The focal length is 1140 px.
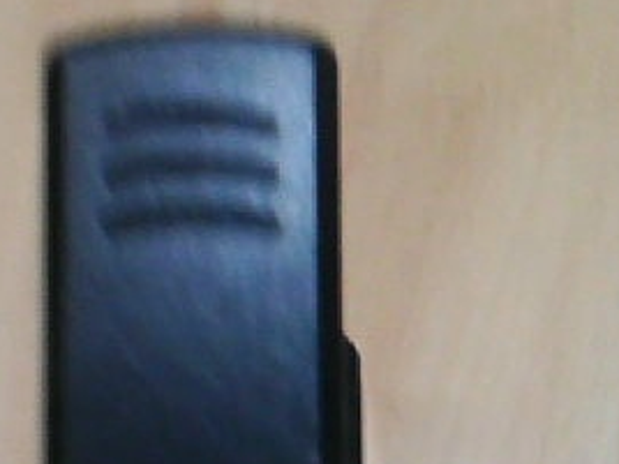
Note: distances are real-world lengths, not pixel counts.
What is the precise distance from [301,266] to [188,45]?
2.6 cm

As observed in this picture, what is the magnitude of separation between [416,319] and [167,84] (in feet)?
0.323

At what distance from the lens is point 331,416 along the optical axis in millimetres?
116

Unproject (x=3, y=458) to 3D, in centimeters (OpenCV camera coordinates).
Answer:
(-5.5, 4.1, 20.1)

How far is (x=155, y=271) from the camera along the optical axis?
0.120m

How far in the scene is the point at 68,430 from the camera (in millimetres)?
117

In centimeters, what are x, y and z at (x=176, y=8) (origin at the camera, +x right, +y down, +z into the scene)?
(-2.9, -4.9, 25.3)

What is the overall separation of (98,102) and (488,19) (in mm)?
141

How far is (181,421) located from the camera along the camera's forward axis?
11.7 cm

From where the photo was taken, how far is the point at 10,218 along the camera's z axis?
0.744 feet

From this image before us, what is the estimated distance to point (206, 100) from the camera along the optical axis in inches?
4.76

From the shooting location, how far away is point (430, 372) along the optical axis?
0.663 ft

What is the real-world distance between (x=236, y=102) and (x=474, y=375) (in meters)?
0.097

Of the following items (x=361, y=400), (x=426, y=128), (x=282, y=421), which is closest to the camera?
(x=282, y=421)

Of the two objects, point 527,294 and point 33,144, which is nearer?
point 527,294

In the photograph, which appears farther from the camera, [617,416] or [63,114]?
[617,416]

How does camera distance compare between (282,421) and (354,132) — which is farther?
(354,132)

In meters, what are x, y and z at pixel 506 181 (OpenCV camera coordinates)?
(0.038, -0.010, 0.222)

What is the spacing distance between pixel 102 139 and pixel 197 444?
0.111 feet

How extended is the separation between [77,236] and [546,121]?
0.434 ft

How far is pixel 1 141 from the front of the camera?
23.7cm

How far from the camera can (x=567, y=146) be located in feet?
0.741

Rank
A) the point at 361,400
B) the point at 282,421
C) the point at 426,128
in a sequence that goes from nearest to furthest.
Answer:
the point at 282,421 → the point at 361,400 → the point at 426,128
